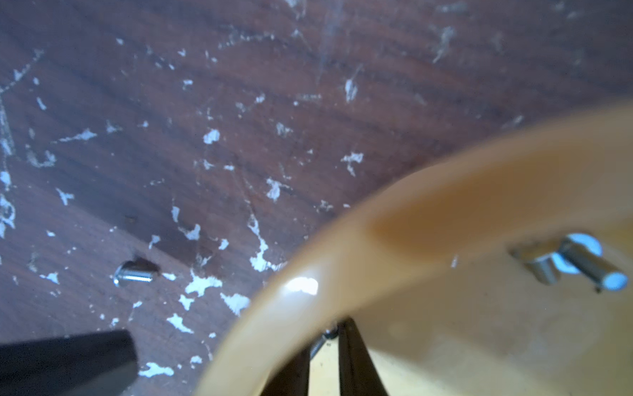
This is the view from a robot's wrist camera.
In terms of distance from the camera, does the spot at pixel (88, 166) exceed the spot at pixel (215, 77)? Reply YES or NO. Answer: YES
Please report the distance between the lens and the spot at pixel (52, 307). Answer: 0.148 m
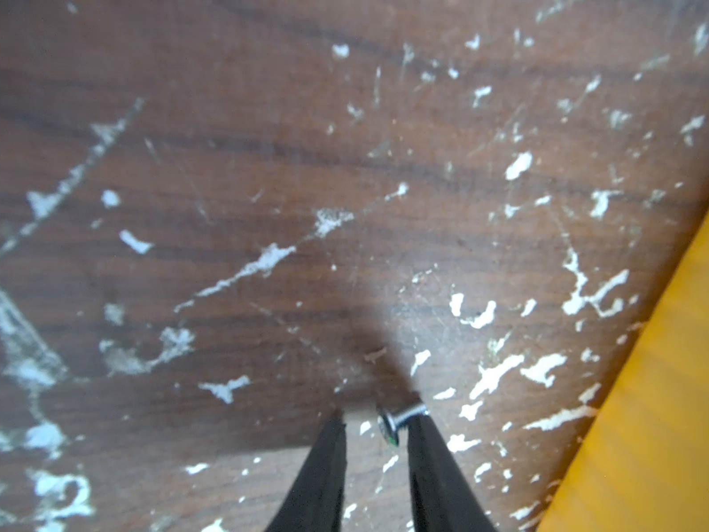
Please report the distance between the lens and the spot at pixel (424, 373). Answer: 0.095 m
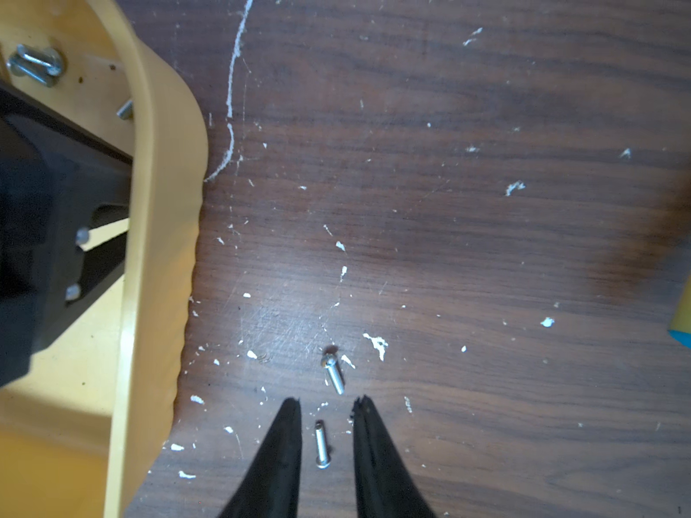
Please report the distance between the lens and the spot at pixel (344, 258). Answer: 0.161 m
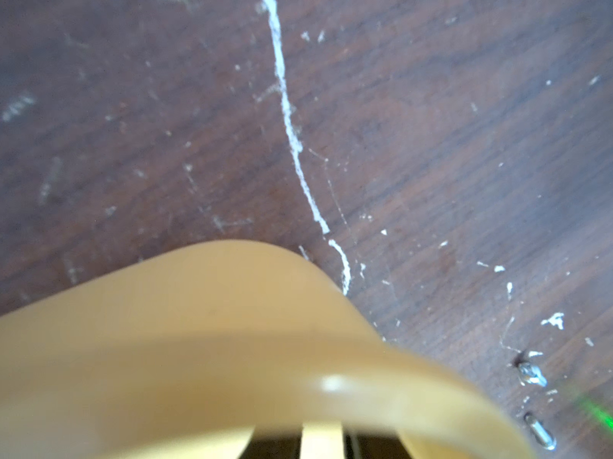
Please report the distance between the lens and the spot at pixel (342, 122). Answer: 0.079 m
